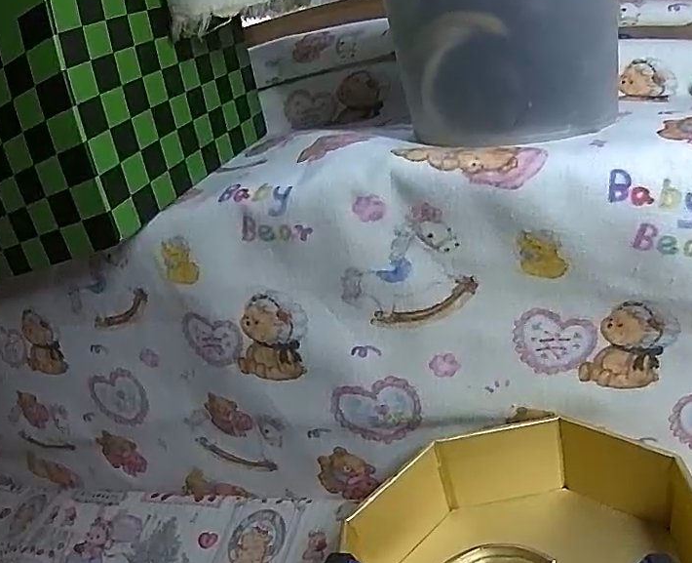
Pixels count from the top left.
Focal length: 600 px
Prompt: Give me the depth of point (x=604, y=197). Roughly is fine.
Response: approximately 16 centimeters

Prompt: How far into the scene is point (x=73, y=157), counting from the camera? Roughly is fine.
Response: approximately 19 centimeters

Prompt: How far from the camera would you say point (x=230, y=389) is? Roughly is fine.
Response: approximately 25 centimeters

